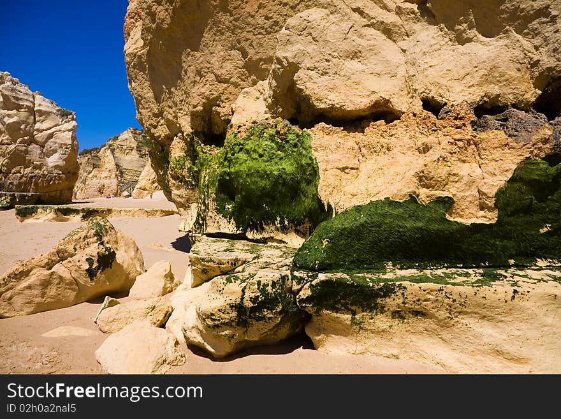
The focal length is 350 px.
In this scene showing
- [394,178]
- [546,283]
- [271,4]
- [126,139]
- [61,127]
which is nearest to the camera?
[546,283]

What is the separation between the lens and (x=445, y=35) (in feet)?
10.5

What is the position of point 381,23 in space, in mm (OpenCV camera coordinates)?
(1000, -1842, 3455)

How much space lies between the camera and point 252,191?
3568mm

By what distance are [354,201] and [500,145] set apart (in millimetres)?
1226

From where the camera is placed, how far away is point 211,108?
457 centimetres

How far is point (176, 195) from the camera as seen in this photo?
5445mm

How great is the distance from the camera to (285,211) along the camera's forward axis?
349 cm

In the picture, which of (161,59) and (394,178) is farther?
(161,59)

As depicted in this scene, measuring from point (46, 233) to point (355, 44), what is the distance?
6770mm

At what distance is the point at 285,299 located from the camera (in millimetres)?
2432

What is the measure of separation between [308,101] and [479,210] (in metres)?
1.88

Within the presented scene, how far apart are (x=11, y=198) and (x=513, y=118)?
13573 mm

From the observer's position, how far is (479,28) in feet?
10.2

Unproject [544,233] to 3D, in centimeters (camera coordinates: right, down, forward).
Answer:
(188, 17, 249)

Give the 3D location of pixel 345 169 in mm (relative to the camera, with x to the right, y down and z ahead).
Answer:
(619, -378, 3340)

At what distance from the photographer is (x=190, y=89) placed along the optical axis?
15.2ft

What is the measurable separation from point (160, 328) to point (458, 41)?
11.7 ft

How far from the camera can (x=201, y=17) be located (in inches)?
170

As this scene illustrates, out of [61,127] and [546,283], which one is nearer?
[546,283]

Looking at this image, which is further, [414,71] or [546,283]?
[414,71]

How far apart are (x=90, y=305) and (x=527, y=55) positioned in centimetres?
445

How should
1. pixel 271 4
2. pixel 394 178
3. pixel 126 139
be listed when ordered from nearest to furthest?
pixel 394 178 → pixel 271 4 → pixel 126 139
